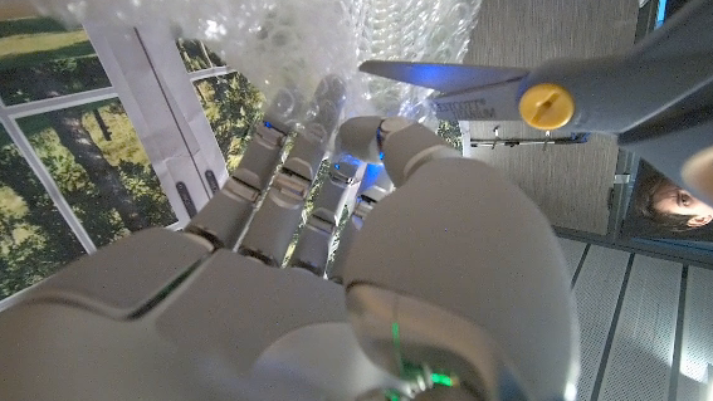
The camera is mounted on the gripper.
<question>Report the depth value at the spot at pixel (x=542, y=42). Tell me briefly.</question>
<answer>Maybe 1.6 m.</answer>
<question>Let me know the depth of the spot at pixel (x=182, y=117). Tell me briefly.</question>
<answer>0.4 m from the camera.</answer>
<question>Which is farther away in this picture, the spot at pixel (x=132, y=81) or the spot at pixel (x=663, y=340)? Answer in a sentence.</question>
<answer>The spot at pixel (x=663, y=340) is further away.</answer>
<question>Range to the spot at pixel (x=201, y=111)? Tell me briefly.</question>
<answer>Roughly 0.5 m from the viewpoint.</answer>
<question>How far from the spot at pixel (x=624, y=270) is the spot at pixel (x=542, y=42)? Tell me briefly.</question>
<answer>Best guess: 1.3 m.</answer>
